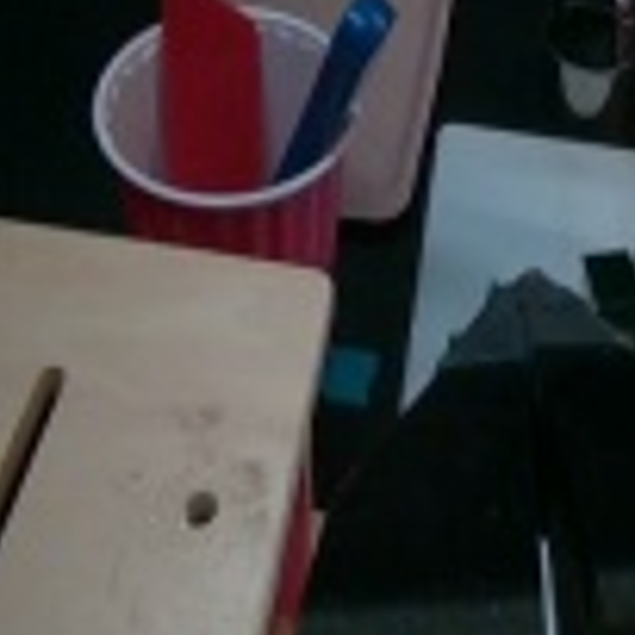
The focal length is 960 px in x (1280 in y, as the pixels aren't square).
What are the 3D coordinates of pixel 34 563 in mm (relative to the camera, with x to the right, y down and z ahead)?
(-63, 41, 241)

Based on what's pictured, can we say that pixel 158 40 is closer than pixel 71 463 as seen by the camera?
No

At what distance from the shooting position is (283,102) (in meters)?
0.38

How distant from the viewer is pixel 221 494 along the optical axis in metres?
0.25

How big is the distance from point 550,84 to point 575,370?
17.07 inches

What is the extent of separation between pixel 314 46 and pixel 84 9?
0.27 metres

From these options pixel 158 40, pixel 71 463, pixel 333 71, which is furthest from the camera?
pixel 158 40

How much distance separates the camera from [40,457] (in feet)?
0.84

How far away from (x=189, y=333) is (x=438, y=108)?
274 millimetres

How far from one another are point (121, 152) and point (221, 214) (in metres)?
0.05

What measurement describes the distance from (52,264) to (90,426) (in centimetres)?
5.0

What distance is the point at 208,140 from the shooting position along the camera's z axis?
369mm

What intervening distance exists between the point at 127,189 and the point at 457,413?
0.23 m

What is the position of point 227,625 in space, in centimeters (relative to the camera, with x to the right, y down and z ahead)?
(-1.9, 5.1, 22.8)

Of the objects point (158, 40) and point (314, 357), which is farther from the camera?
point (158, 40)

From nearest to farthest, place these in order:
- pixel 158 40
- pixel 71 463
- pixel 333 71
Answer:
pixel 71 463 < pixel 333 71 < pixel 158 40

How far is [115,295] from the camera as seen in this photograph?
0.940 feet

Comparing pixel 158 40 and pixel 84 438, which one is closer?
pixel 84 438

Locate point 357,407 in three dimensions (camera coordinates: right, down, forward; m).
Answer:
(0.017, 0.027, 0.400)

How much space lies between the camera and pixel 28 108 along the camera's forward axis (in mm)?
533

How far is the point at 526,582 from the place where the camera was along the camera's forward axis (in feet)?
0.27

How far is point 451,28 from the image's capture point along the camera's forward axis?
22.15 inches

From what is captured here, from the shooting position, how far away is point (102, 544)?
24.2 centimetres
